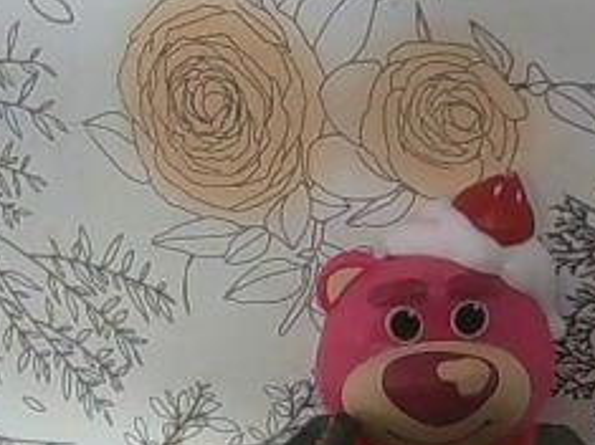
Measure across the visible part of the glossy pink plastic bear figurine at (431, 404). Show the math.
True size ≈ 3.1 cm
Edges: (325, 404), (543, 404)
Size in pixels = 543 - 325 = 218 px
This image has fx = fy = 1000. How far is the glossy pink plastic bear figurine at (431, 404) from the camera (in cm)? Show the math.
Distance from the camera = focal length * true size / size in pixels = 1000 * 3.1 / 218 = 14.2 cm
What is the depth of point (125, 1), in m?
0.172
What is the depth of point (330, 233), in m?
0.176
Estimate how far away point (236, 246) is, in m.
0.182
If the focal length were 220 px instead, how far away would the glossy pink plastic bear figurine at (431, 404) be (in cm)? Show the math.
Distance from the camera = focal length * true size / size in pixels = 220 * 3.1 / 218 = 3.1 cm
